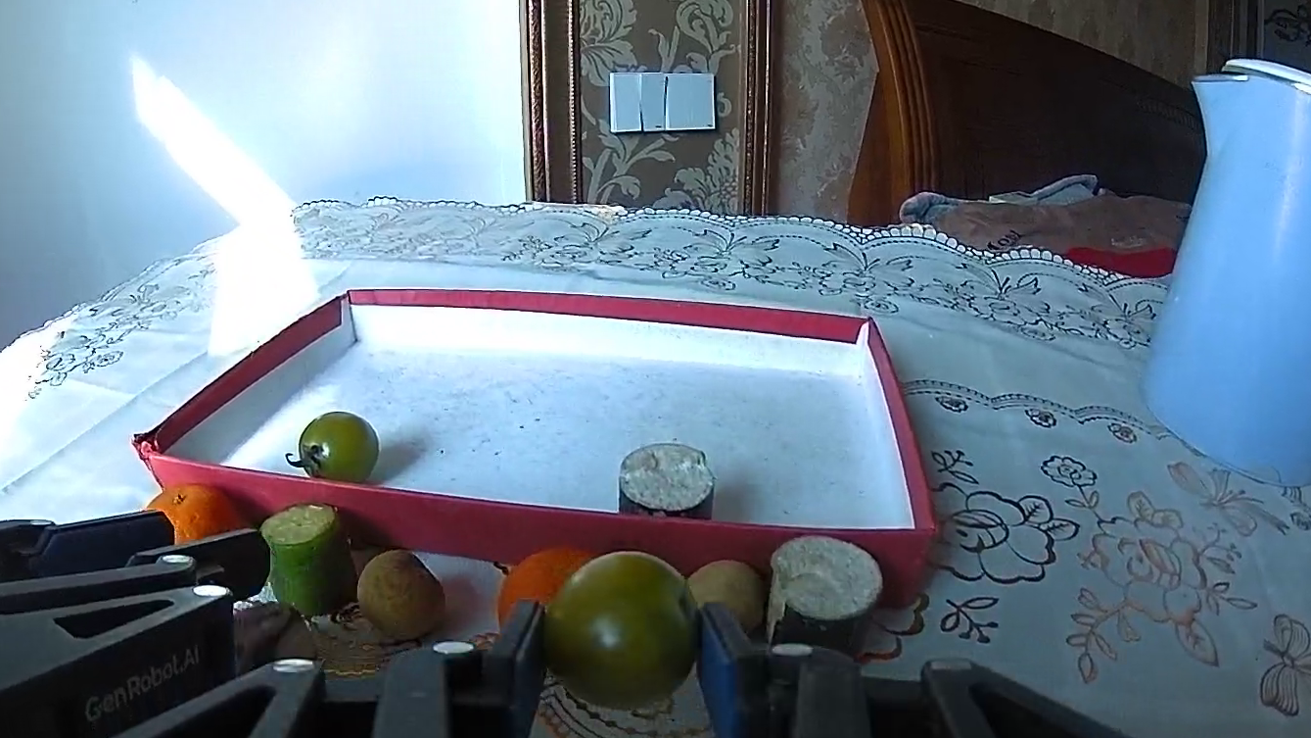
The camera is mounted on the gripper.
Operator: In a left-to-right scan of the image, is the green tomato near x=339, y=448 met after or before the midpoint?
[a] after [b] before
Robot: [b]
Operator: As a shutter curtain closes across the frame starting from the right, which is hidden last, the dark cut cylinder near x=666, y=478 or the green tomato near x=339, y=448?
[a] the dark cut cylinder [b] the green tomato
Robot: [b]
